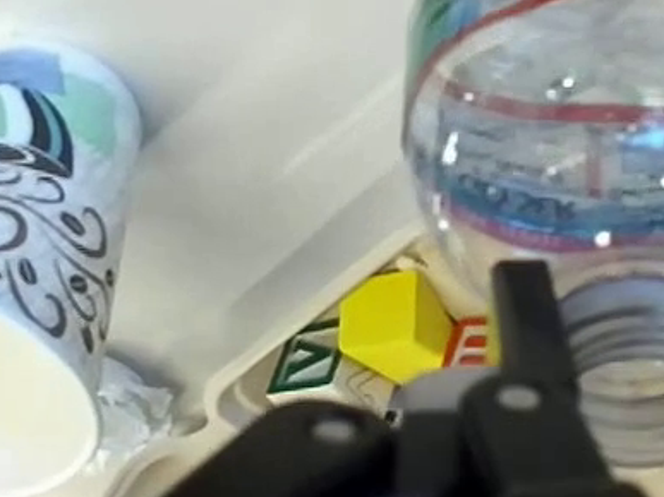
| farther object (the bottle near x=616, y=47 | the spot at x=24, y=278) | The spot at x=24, y=278 |
| farther object (the spot at x=398, y=365 | the spot at x=551, y=211) | The spot at x=398, y=365 |
| farther object (the spot at x=6, y=47 | the spot at x=640, y=203) | The spot at x=6, y=47 |
